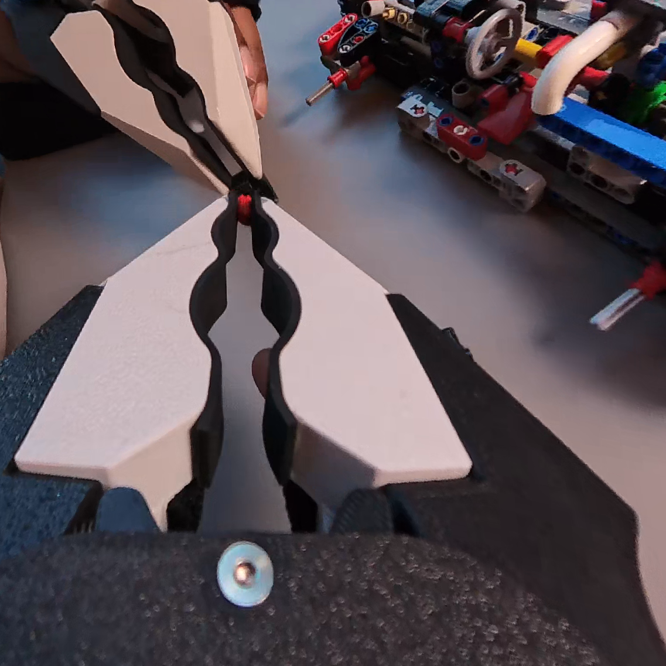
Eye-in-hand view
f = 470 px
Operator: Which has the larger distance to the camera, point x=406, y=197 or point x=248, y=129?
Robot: Point x=406, y=197, by depth.
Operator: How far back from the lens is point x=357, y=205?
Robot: About 0.209 m from the camera.
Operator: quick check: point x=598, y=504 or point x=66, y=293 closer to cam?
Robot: Point x=598, y=504 is nearer the lens.
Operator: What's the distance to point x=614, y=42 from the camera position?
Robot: 0.144 m, roughly.
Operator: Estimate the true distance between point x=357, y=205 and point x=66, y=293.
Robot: The distance is about 0.161 m.
